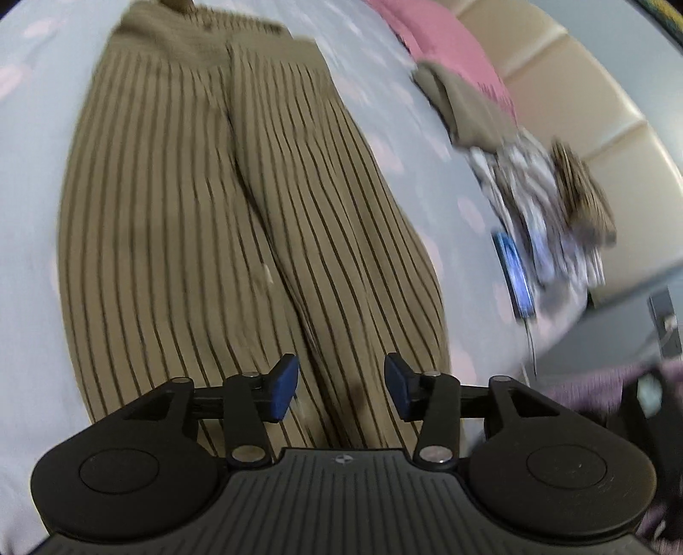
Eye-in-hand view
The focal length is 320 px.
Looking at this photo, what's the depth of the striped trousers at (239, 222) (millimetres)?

212 mm

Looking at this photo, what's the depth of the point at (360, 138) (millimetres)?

341 mm

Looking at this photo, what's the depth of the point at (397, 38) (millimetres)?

772 mm

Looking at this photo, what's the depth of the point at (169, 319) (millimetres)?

158 mm

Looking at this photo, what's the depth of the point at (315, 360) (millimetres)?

202 mm

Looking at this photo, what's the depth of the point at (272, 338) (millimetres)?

192 mm

